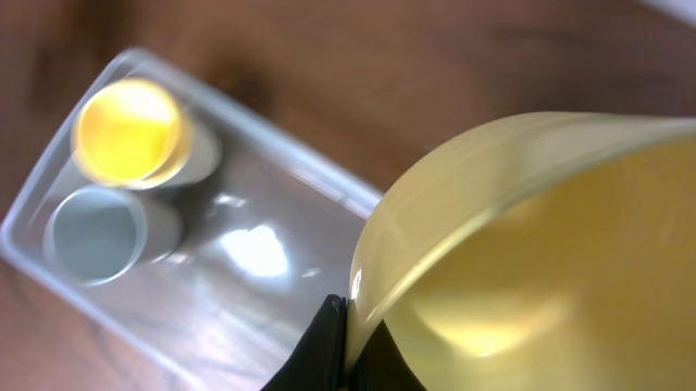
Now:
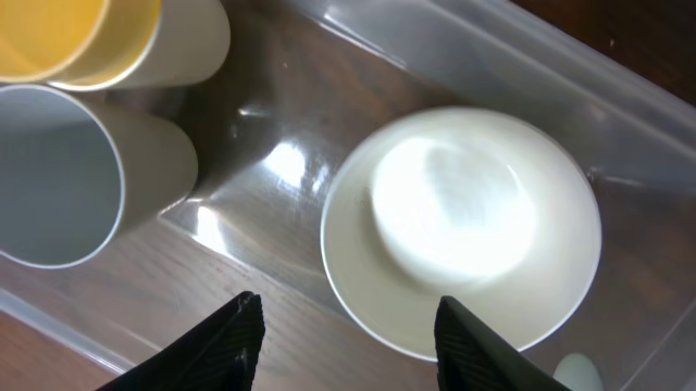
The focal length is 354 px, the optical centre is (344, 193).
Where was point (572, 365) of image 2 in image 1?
hidden
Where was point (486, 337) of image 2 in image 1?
on the gripper
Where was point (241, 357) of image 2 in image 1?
on the gripper
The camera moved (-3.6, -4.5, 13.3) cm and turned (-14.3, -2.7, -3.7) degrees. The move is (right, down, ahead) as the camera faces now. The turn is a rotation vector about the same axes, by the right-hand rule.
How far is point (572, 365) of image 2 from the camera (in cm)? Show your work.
Match in image 1: hidden, so can't triangulate
Estimated depth ≈ 22.4 cm
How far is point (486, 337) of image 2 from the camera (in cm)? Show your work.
Match in image 1: it moves with the camera, so can't triangulate
Estimated depth ≈ 7.0 cm
